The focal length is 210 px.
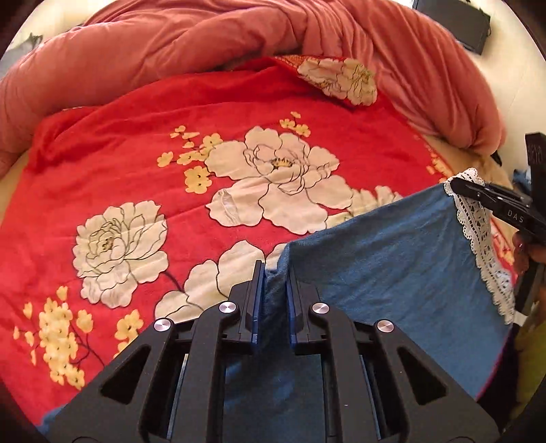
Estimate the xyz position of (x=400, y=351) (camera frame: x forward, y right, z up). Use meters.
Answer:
(0.051, 0.044, -0.046)

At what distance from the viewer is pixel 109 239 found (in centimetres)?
15.4

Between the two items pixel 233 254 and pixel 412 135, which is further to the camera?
pixel 412 135

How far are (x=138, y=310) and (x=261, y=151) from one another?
0.690 feet

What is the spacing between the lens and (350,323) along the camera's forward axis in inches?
2.60

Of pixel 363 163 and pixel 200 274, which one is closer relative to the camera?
pixel 200 274

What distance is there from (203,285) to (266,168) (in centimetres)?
14.0

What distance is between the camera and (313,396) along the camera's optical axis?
9.6 cm

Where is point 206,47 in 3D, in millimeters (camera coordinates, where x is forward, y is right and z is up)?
(269, -116, 303)

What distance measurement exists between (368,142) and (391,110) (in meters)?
0.190

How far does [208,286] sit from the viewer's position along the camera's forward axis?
0.145 metres

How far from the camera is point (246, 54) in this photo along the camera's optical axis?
1.031 feet

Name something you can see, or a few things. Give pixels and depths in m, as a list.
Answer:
- red sheet [177, 160]: 0.223 m

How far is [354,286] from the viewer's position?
5.75 inches

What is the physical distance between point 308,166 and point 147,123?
0.248 metres

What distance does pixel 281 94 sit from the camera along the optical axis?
336 millimetres

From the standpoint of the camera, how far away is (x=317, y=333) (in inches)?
2.66

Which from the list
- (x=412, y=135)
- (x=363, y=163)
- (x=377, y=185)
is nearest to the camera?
(x=377, y=185)
